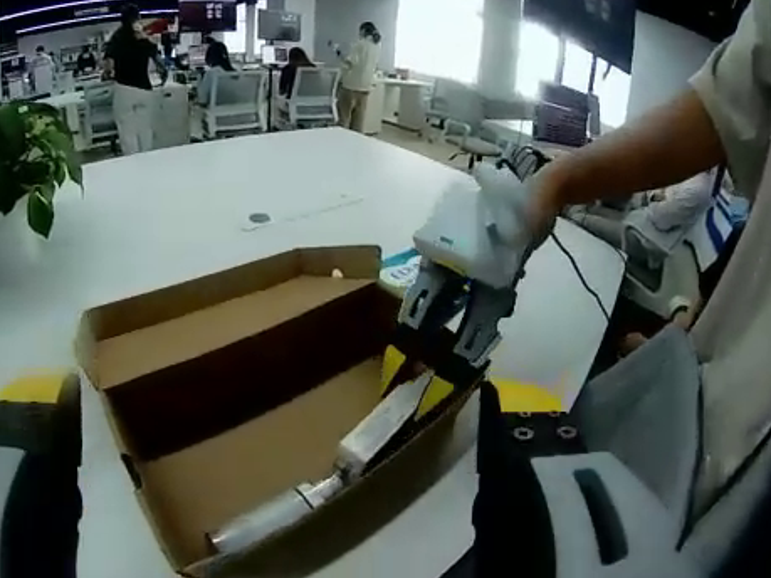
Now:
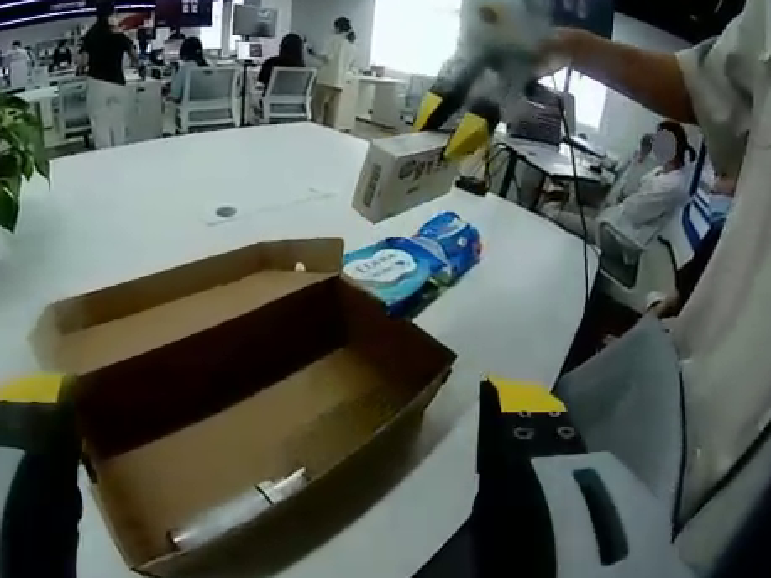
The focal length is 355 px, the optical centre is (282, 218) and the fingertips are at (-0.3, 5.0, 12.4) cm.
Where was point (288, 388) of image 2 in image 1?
[325, 394]
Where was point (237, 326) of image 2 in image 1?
[277, 334]
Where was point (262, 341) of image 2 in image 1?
[302, 348]
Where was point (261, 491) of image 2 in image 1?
[300, 493]
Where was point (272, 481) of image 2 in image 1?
[311, 484]
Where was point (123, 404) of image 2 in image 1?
[163, 409]
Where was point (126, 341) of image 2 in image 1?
[165, 348]
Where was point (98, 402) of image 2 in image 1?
[137, 408]
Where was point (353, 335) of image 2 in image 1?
[391, 342]
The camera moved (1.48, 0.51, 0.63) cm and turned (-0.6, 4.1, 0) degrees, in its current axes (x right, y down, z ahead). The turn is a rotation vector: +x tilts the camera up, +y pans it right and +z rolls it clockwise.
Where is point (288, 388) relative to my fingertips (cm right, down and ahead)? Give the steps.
In image 1: (325, 394)
Lens distortion: too large to triangulate
Depth by eye: about 32.8 cm
Right of the camera: about 0.5 cm
Down from the camera: about 17.1 cm
From the fingertips = (right, down, depth) - fingertips = (0.5, 17.1, 32.8) - (-0.3, 5.0, 12.4) = (0.8, 12.1, 20.4) cm
Would the fingertips close on that exact spot? no
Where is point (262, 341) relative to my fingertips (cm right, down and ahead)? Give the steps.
In image 1: (302, 348)
Lens distortion: too large to triangulate
Depth by eye: about 32.6 cm
Right of the camera: about -1.9 cm
Down from the camera: about 11.8 cm
From the fingertips = (right, down, depth) - fingertips = (-1.9, 11.8, 32.6) - (-0.3, 5.0, 12.4) = (-1.6, 6.8, 20.2) cm
Would the fingertips close on that exact spot? no
